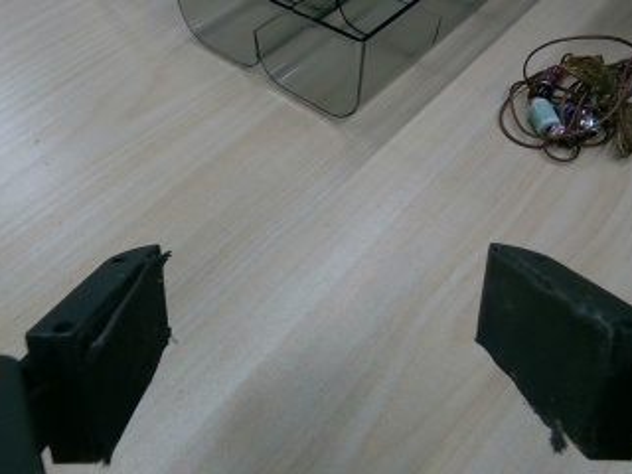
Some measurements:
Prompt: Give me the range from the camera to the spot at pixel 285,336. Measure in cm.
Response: 14.5

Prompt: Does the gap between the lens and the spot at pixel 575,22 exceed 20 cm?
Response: Yep.

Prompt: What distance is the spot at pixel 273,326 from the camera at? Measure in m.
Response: 0.147

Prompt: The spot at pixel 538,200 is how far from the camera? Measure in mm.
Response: 175

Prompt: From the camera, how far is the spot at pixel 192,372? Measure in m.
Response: 0.139

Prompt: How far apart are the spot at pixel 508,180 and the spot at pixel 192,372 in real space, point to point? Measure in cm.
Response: 14.4

